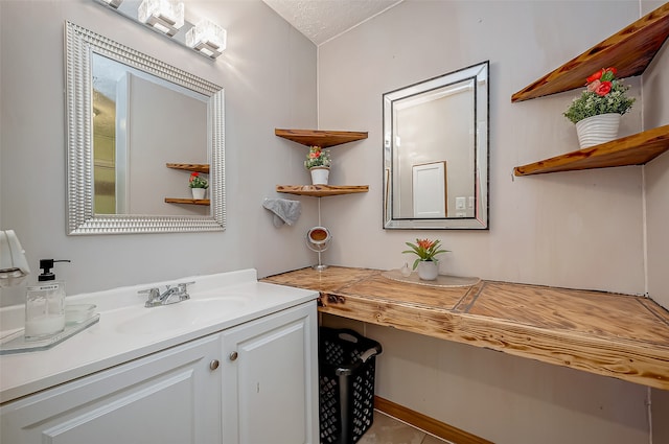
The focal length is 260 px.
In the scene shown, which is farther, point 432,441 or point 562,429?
point 432,441

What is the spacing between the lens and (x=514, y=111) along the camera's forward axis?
136 centimetres

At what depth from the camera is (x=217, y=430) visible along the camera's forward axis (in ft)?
2.93

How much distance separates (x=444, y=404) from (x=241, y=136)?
2009 millimetres

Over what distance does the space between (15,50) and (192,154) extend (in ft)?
2.09

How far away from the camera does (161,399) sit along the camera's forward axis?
2.52ft

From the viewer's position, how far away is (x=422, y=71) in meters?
1.65

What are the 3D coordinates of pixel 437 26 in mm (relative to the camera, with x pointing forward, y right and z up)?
(1590, 631, 1198)

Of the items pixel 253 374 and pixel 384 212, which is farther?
pixel 384 212

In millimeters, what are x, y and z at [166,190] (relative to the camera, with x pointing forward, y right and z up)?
(1284, -830, 155)

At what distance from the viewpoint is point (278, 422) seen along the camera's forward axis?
110cm

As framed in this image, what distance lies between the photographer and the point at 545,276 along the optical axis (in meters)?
1.30

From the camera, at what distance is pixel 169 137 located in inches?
51.3

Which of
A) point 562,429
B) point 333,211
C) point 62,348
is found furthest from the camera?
point 333,211

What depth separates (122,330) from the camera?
90 cm

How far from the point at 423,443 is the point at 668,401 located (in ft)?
3.56

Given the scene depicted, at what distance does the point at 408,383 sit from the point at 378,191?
1.28 meters

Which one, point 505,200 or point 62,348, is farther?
point 505,200

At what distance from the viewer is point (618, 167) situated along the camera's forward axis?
1147mm

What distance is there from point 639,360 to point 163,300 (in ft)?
5.44

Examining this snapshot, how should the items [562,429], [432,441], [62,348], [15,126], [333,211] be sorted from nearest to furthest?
[62,348]
[15,126]
[562,429]
[432,441]
[333,211]

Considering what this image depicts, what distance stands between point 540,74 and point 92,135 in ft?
6.75

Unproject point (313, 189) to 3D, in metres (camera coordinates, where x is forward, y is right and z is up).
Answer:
(1.78, -0.15, 0.22)
